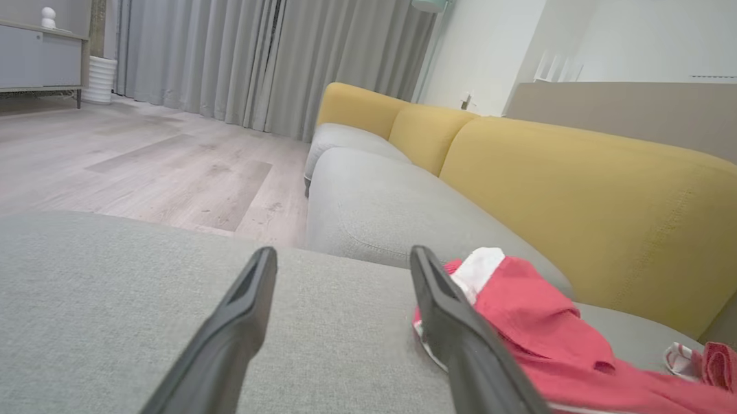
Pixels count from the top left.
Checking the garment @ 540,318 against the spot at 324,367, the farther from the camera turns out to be the garment @ 540,318.
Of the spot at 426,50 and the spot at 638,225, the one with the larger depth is the spot at 426,50.
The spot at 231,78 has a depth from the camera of 3.3 meters.
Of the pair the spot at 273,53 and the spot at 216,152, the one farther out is the spot at 273,53.
